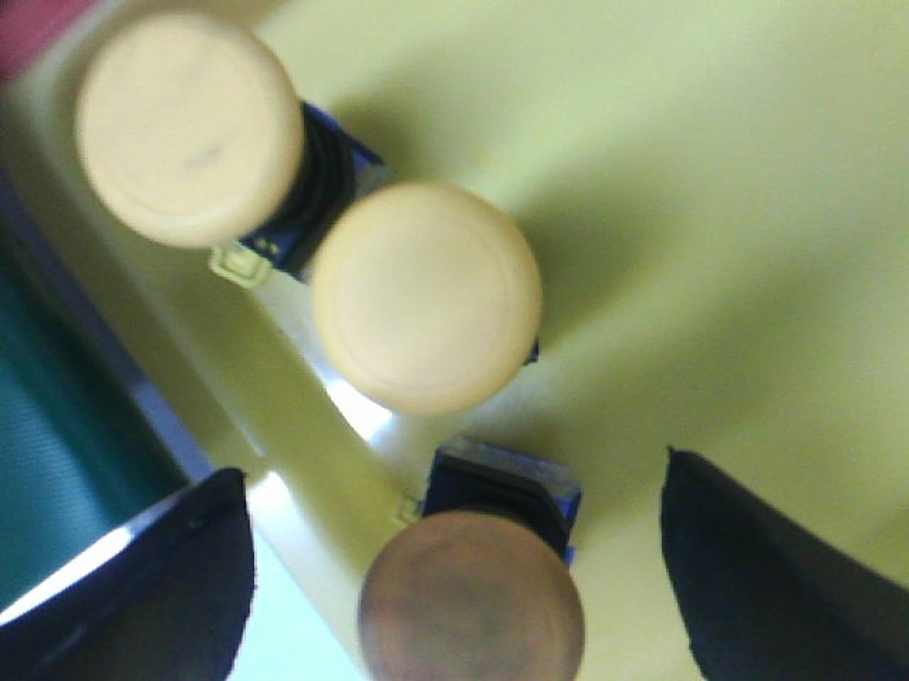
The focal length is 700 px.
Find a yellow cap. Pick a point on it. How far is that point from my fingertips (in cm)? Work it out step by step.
Where the fingertips would meet: at (467, 515), depth ≈ 11.7 cm
Yellow cap: at (191, 126), depth ≈ 11.8 cm
Ahead = object depth - fingertip depth = 11.8 - 11.7 = 0.1 cm
Right of the fingertips ≈ -4.7 cm
Down from the fingertips ≈ -6.5 cm
Total distance = √(ahead² + right² + down²) = √(0.1² + (-4.7)² + (-6.5)²) = 8.0 cm
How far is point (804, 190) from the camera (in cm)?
18.2
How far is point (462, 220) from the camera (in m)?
0.114
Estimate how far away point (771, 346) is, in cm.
18.2
